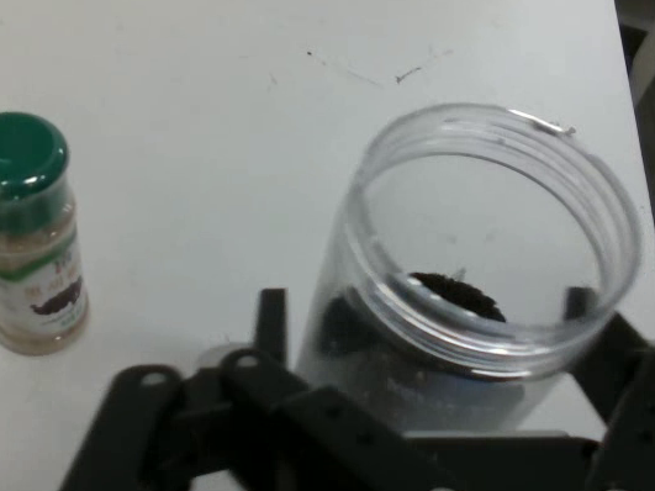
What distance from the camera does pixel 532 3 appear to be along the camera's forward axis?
1.690 feet

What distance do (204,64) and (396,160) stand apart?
0.267 meters

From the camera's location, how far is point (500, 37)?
19.15 inches

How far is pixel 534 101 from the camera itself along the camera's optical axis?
45.4cm

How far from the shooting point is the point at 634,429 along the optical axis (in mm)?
114

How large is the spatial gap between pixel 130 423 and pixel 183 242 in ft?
0.774

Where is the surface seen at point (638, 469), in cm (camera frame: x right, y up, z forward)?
(4.2, -3.1, 10.5)

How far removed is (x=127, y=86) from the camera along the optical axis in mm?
405

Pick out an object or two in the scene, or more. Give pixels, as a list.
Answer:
- jar (481, 258)

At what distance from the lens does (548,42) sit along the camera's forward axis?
0.491 m

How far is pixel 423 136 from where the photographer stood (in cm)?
18.6

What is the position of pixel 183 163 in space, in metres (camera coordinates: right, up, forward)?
(-0.074, 0.042, 0.380)

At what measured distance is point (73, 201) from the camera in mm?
265

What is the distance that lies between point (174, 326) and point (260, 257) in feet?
0.178

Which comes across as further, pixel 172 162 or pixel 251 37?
pixel 251 37

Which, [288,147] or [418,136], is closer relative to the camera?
[418,136]

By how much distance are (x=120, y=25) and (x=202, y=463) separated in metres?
0.355
